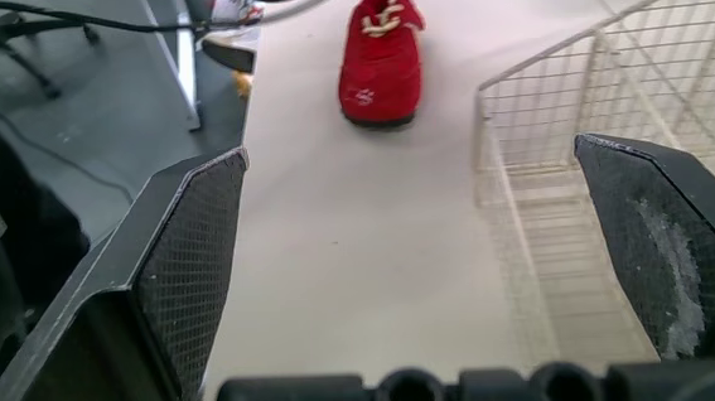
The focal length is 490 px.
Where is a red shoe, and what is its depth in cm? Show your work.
Position in the image: (380, 81)
Endpoints: (346, 52), (419, 56)
Size in pixels = √((419 - 346)² + (56 - 52)²) = 73 px
Real size ≈ 6.5 cm
Depth = focal length · real size / size in pixels = 490 · 6.5 / 73 = 43.6 cm
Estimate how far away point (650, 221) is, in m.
0.08
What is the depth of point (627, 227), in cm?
8.3
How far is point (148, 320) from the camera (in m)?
0.06
